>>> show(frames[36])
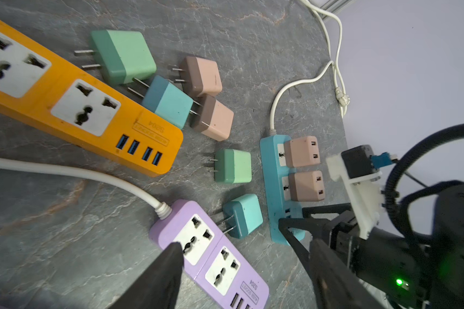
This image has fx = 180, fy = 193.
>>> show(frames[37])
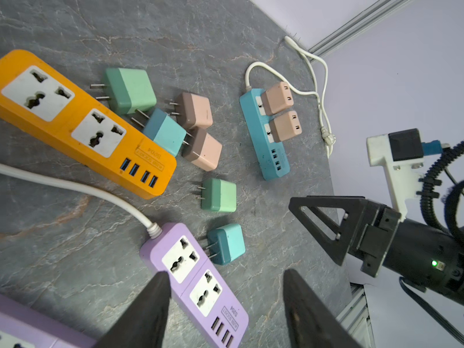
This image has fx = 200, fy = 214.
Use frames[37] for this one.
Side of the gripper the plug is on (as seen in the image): left
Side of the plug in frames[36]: right.
